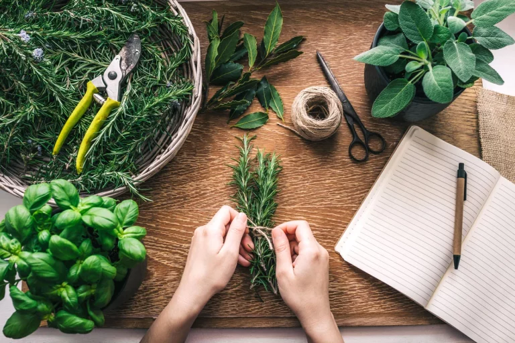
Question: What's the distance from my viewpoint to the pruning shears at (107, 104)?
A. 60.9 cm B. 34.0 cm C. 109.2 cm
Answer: A

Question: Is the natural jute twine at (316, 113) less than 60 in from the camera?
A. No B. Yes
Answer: B

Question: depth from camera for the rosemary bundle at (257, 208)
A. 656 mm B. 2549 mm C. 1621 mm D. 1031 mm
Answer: A

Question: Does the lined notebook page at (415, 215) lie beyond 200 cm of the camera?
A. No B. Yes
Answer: A

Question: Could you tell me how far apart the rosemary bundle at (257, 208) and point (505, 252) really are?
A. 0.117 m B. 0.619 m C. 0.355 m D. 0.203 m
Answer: C

